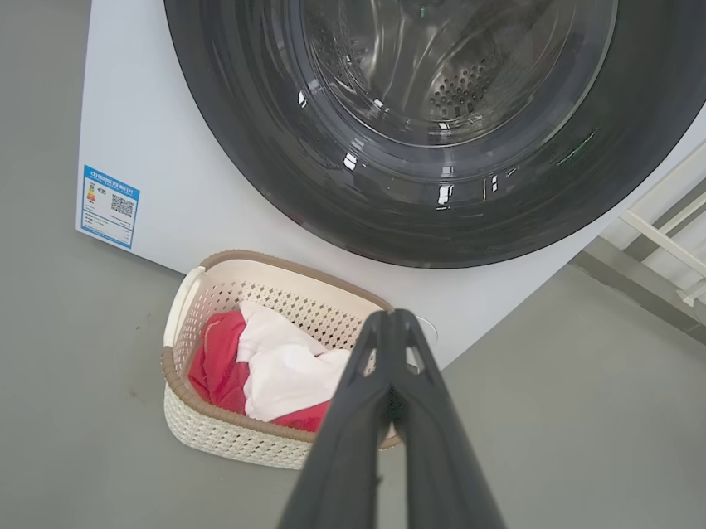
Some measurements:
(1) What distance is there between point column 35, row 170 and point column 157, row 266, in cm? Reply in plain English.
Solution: The direct distance between point column 35, row 170 and point column 157, row 266 works out to 21 cm.
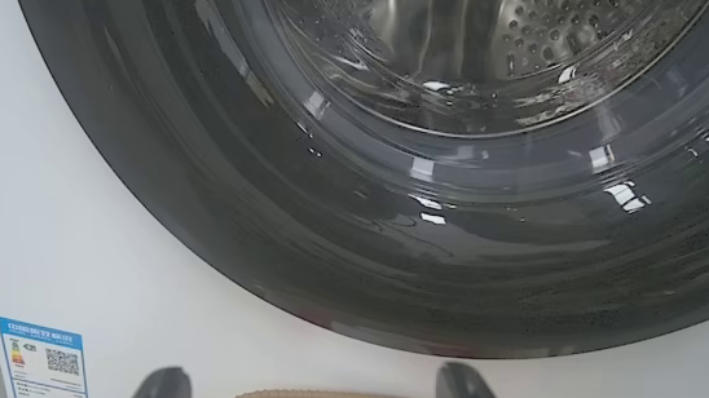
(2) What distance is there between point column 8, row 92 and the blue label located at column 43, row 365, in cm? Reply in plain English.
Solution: The direct distance between point column 8, row 92 and the blue label located at column 43, row 365 works out to 24 cm.
